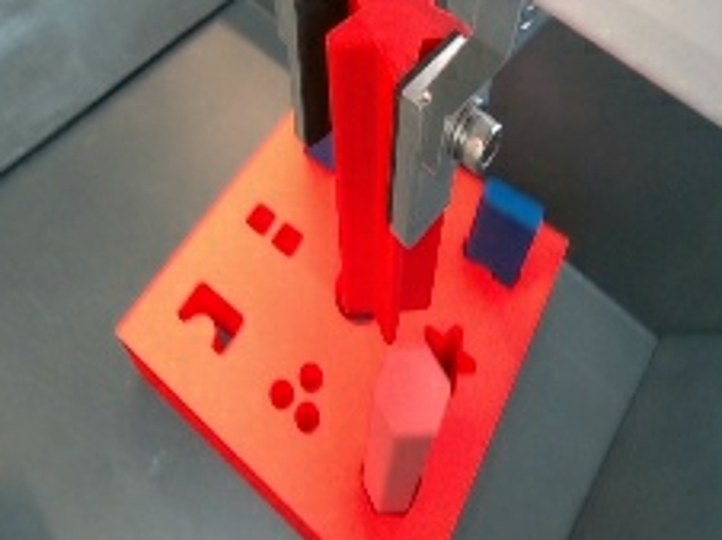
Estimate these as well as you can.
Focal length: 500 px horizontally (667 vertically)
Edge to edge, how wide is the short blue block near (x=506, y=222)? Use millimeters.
36 millimeters

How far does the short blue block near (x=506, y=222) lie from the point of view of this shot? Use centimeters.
32.0 centimeters

